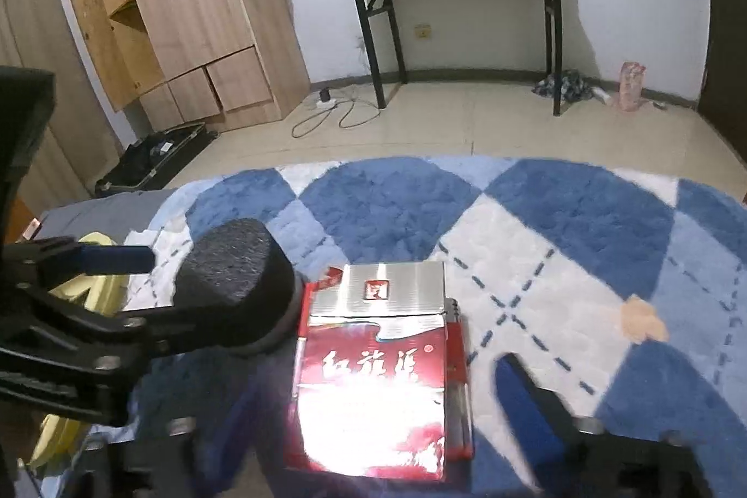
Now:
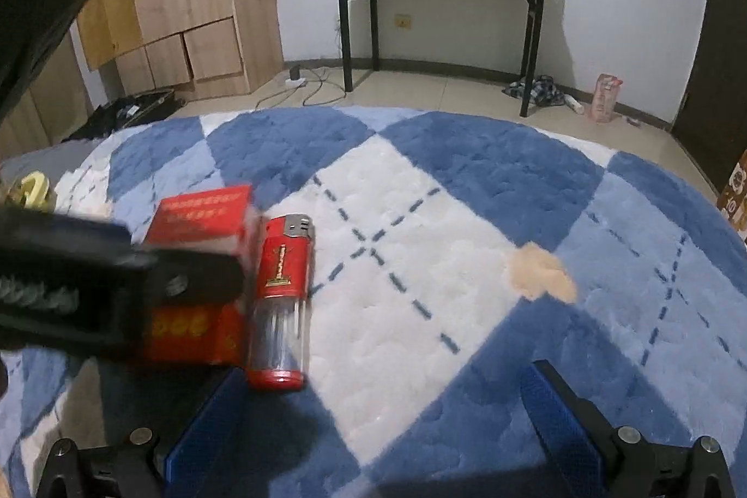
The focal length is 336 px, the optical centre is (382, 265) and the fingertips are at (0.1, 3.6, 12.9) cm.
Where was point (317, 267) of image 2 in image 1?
[470, 334]
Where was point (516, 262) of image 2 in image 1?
[624, 314]
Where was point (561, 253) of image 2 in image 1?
[655, 300]
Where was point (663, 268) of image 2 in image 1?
[726, 299]
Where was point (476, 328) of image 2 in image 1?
[603, 373]
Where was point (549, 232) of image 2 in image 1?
[644, 282]
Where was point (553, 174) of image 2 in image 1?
[638, 223]
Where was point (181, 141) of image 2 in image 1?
[269, 200]
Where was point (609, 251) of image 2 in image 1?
[687, 291]
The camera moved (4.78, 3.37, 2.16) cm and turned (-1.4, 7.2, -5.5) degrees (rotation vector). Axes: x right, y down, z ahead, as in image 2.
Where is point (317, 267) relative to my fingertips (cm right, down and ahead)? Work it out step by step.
Match in image 1: (470, 334)
Lens distortion: small
Corrected for the turn = (470, 334) rotated by (1.4, -7.2, 5.5) degrees = (419, 330)
Parallax in x = 419 − 317 = 102 px
Pixels from centre = 419 − 382 = 37 px
Depth = (focal length × move right − pixels from centre × move ahead) ÷ parallax = (336 × 4.78 − 37 × 2.16) ÷ 102 = (1606.08 − 79.92) ÷ 102 = 1526.16 ÷ 102 = 15.0 cm
Right of the camera = (x − centre x) × depth ÷ focal length = (317 − 382) × 15.0 ÷ 336 = -2.9 cm
Down from the camera = (y − centre y) × depth ÷ focal length = (267 − 265) × 15.0 ÷ 336 = 0.1 cm
Offset = (right, down, depth) − fingertips = (-2.9, 0.1, 15.0) − (0.1, 3.6, 12.9) = (-3.0, -3.5, 2.1) cm
Would the fingertips close on that exact spot? no
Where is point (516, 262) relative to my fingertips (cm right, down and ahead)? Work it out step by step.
Match in image 1: (624, 314)
Lens distortion: too large to triangulate
Depth ≈ 13.4 cm
Right of the camera ≈ 5.6 cm
Down from the camera ≈ -0.1 cm
Offset = (right, down, depth) − fingertips = (5.6, -0.1, 13.4) − (0.1, 3.6, 12.9) = (5.5, -3.7, 0.5) cm
Would the fingertips close on that exact spot? no
